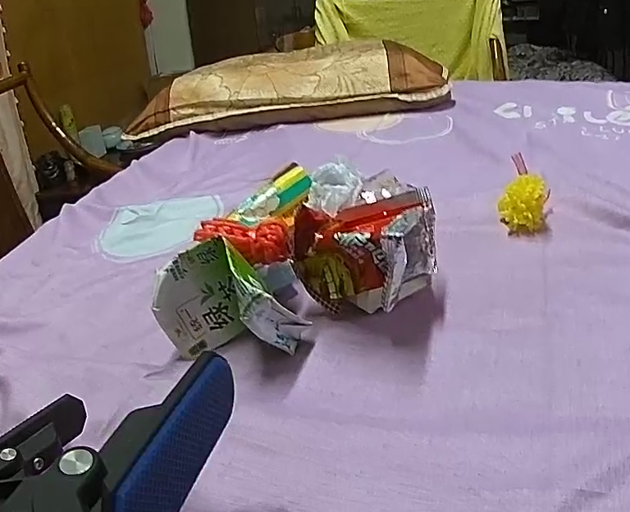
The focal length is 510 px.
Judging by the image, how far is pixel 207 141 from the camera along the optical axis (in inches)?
33.36

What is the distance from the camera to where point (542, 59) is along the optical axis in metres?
2.974

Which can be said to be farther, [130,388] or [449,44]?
[449,44]

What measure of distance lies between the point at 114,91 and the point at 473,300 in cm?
260.9

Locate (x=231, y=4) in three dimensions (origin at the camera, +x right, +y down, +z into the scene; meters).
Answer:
(-0.510, -1.321, 2.473)

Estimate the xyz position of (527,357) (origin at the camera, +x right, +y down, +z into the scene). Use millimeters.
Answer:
(133, 67, 299)

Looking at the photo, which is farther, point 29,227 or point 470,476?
point 29,227

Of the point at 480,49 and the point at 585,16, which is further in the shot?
the point at 585,16

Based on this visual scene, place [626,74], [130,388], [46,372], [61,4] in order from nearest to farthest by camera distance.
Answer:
[130,388] < [46,372] < [61,4] < [626,74]

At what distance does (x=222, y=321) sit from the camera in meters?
0.366

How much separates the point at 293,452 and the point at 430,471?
7.5 cm

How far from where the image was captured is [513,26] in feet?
12.818

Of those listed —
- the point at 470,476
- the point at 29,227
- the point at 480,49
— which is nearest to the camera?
the point at 470,476

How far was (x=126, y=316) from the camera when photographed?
16.64 inches

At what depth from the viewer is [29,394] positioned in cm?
32.8

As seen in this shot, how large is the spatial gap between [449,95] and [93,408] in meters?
0.803

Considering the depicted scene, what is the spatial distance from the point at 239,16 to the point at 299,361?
8.425ft

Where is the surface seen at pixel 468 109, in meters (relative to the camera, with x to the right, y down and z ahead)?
(0.255, -0.248, 0.800)

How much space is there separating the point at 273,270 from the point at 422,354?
136 millimetres

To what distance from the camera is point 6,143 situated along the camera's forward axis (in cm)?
181.3

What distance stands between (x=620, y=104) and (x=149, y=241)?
0.776m

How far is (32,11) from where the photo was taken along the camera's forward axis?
1827mm

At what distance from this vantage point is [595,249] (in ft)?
1.271
